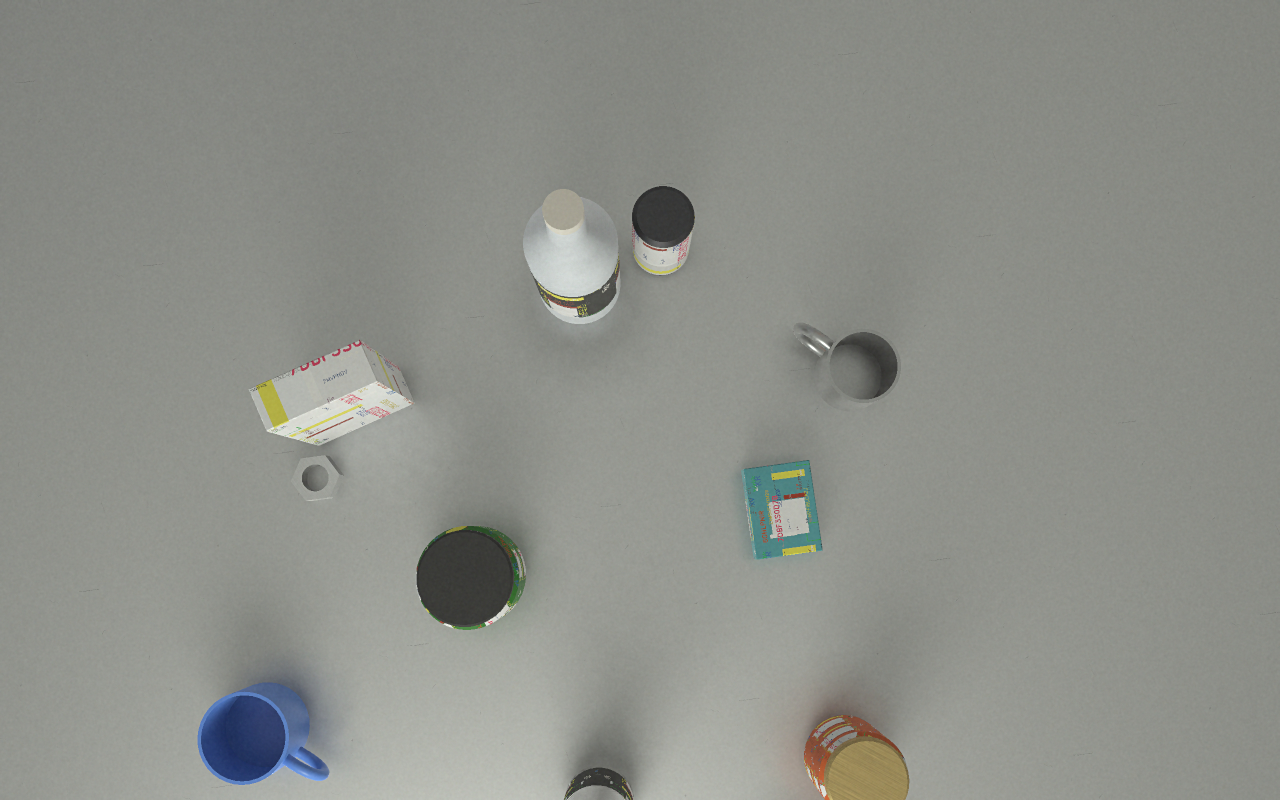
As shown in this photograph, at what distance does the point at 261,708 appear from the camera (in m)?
1.26

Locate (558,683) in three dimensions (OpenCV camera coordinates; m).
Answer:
(-0.074, 0.257, 1.269)

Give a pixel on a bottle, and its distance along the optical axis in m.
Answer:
[573,257], 1.076 m

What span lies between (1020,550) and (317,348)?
674mm

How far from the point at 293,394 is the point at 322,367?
3.1cm

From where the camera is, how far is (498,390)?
1294 millimetres

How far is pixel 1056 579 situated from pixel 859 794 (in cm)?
29.4

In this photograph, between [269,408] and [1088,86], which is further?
[1088,86]

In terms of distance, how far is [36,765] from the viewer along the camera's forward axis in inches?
49.63

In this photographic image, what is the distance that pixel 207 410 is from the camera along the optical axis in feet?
4.24

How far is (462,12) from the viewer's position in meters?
1.33

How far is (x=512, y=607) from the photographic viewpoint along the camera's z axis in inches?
49.13

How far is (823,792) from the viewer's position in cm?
115.2

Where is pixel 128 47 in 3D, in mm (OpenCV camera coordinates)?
(-484, -333, 1324)

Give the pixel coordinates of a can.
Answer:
(662, 229)

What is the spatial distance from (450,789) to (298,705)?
0.16 meters

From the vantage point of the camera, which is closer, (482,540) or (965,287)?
(482,540)

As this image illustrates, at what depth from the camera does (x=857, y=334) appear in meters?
1.23

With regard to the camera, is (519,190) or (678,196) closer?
(678,196)
